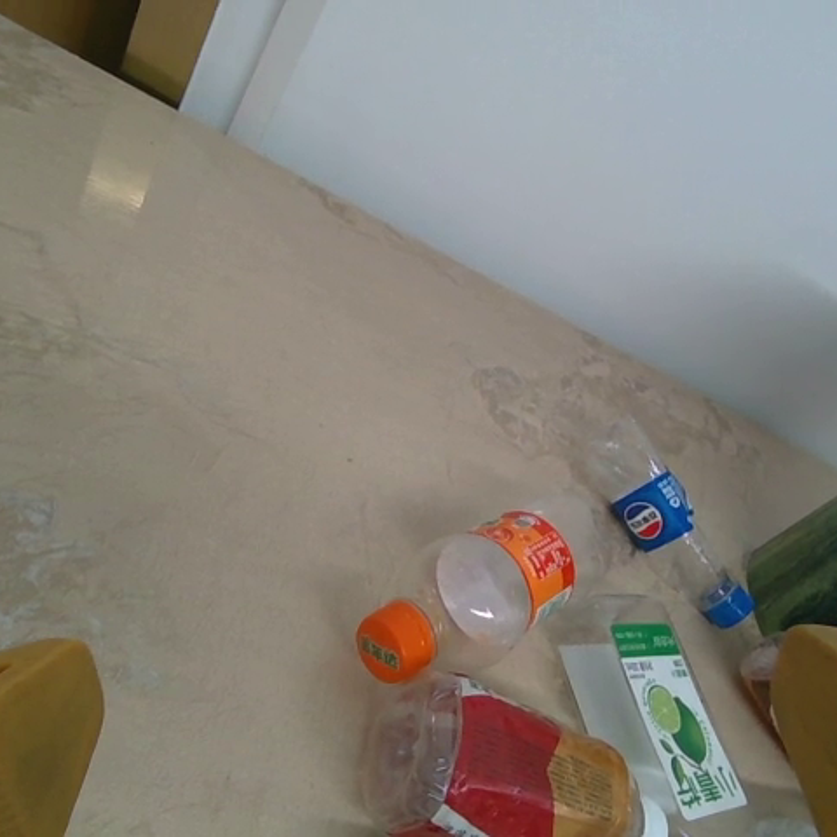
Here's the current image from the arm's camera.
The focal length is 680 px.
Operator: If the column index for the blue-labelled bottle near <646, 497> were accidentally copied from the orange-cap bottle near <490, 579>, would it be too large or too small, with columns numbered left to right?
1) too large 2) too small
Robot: 2)
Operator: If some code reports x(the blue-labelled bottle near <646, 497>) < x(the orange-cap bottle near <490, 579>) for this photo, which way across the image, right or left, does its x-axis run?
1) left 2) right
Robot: 1)
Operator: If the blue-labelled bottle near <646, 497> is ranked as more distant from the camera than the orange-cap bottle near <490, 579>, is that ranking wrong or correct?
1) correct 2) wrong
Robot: 1)
